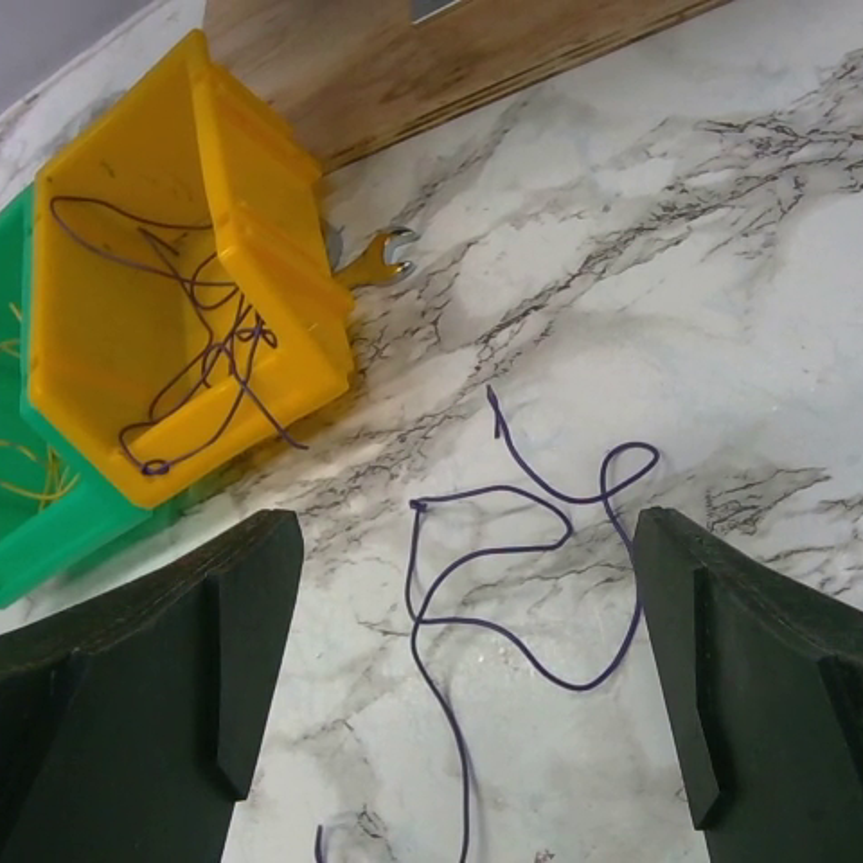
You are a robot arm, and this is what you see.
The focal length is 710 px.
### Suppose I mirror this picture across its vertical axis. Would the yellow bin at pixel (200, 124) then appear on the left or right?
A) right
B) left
A) right

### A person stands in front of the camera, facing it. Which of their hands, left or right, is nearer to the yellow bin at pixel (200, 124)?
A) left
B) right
B) right

